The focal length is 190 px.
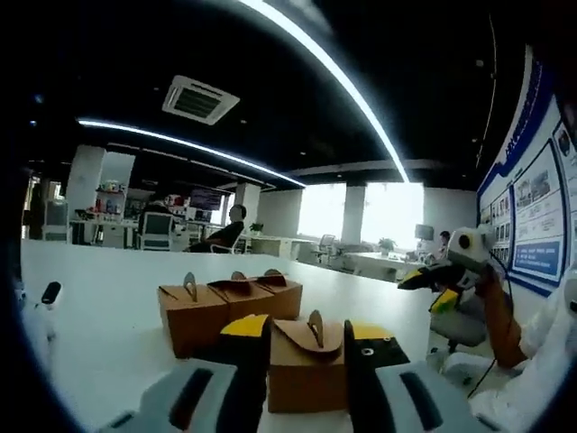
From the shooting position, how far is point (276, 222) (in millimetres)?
6218

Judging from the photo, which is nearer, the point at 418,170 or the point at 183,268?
the point at 183,268

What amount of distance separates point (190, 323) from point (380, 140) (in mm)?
3641

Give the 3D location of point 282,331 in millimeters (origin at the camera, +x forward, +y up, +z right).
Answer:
(191, -112, -21)

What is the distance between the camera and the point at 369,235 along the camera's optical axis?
15.053 feet

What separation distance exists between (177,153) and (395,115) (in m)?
4.95

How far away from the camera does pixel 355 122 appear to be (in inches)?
100.79

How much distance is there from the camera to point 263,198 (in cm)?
656.8

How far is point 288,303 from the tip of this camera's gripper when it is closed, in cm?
27.5

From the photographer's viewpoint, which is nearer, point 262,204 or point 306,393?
point 306,393

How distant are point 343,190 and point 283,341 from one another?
531.0 centimetres

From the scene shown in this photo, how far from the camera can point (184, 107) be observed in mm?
1832

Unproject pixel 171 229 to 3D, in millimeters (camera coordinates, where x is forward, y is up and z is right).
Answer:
(2267, 26, -1863)

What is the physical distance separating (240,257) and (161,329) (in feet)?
2.94

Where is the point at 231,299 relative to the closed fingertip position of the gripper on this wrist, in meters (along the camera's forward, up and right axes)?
(0.142, -0.055, -0.106)

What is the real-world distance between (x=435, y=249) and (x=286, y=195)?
15.355ft

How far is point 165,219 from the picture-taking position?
2142mm

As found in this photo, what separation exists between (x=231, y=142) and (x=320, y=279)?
12.242 feet

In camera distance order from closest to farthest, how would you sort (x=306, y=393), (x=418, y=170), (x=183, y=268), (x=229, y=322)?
(x=306, y=393)
(x=229, y=322)
(x=183, y=268)
(x=418, y=170)

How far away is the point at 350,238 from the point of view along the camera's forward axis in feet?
15.93

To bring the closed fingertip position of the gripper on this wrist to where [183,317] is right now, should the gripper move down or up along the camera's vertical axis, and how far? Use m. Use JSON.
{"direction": "down", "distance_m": 0.065}

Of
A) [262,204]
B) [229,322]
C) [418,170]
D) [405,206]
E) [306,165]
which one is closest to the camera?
[229,322]

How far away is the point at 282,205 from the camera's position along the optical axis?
617.7 cm

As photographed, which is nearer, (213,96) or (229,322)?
(229,322)

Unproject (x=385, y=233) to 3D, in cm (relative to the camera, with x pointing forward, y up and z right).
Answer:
(435.1, -4.5, 204.5)

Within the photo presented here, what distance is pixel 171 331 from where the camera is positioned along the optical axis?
18.3 cm

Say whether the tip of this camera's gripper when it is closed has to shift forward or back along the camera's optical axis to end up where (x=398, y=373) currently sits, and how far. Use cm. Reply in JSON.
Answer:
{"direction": "back", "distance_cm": 7.8}
